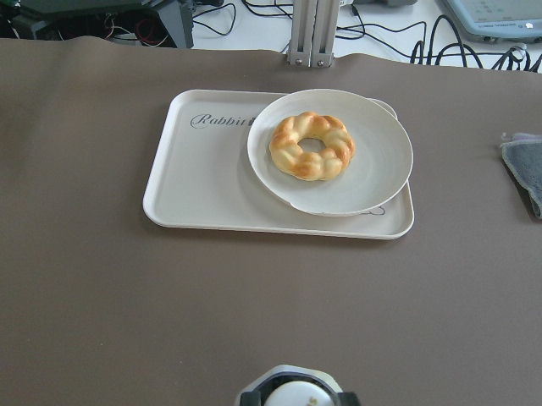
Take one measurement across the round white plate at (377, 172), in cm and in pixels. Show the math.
True span ≈ 20.6 cm
Edge pixels: (248, 153), (412, 153)
Apparent span = 412 - 248 = 164 px
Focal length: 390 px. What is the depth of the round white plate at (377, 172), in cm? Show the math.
Distance from the camera = focal length × true span / apparent span = 390 × 20.6 / 164 = 49.0 cm
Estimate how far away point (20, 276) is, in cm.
40.3
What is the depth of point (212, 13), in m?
0.868
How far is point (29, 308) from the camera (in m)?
0.384
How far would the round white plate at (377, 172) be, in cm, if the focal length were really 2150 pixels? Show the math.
Distance from the camera = focal length × true span / apparent span = 2150 × 20.6 / 164 = 270.1 cm
